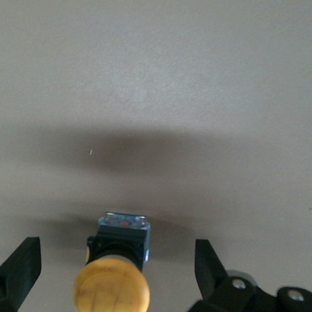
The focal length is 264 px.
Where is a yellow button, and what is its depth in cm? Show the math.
Pixel: (113, 278)
Opposite edges: (73, 284), (148, 284)
Span in pixels = 148 - 73 = 75 px
Actual span: about 3.7 cm
Depth = focal length * actual span / span in pixels = 264 * 3.7 / 75 = 13.0 cm
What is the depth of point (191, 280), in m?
0.210
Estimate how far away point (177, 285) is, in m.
0.211
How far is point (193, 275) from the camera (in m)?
0.209
